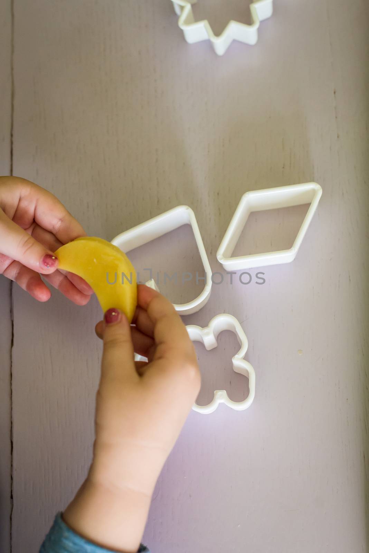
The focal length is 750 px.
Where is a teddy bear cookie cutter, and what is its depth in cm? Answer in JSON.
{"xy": [237, 359], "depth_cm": 48.0}
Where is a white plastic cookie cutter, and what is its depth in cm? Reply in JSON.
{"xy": [161, 230], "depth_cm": 51.4}
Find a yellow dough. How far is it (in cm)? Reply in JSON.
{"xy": [101, 271], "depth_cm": 43.8}
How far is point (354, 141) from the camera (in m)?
0.517
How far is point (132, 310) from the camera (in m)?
0.432
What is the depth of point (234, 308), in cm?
50.0
